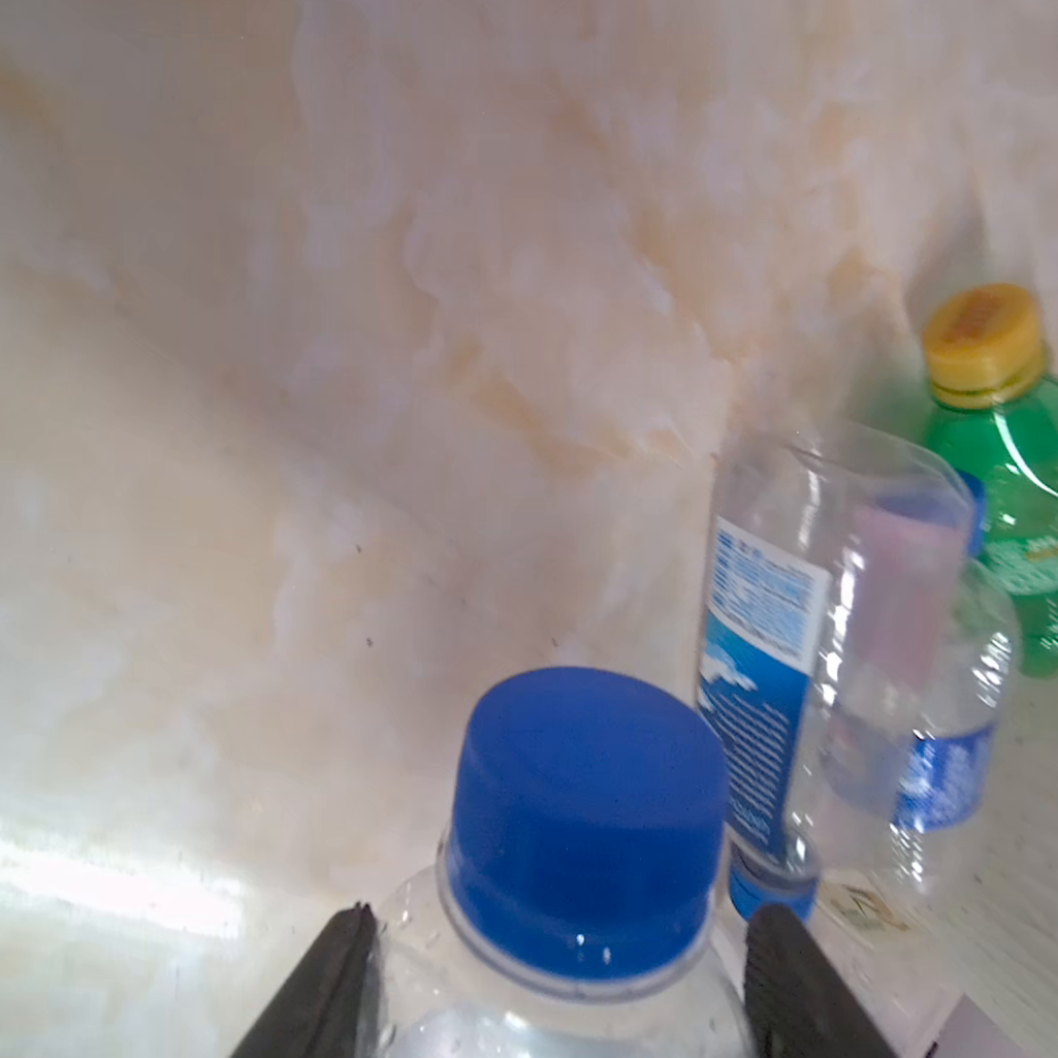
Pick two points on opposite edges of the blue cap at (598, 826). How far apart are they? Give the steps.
Physical span ≈ 2.9 cm
Endpoints: (454, 803), (721, 847)
Span in pixels = √((721 - 454)² + (847 - 803)²) = 271 px
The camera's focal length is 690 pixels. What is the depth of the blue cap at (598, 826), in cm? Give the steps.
Depth = focal length × physical span / span in pixels = 690 × 2.9 / 271 = 7.4 cm
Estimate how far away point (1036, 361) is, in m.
0.20
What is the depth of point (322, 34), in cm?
11.3
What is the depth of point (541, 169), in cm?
14.2
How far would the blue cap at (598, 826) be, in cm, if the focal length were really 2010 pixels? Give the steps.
Depth = focal length × physical span / span in pixels = 2010 × 2.9 / 271 = 21.5 cm
